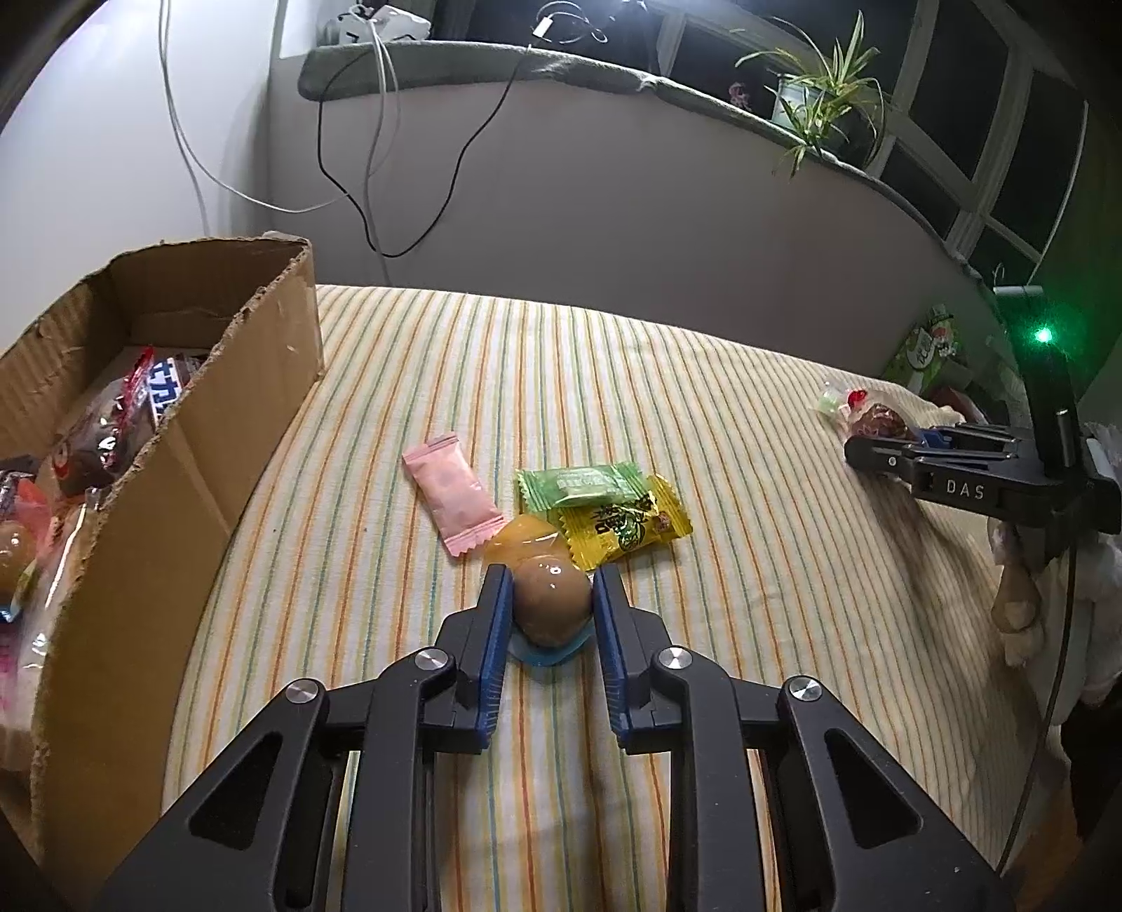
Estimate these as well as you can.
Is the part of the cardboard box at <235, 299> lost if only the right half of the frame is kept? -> yes
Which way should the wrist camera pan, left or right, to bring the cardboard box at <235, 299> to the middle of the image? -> left
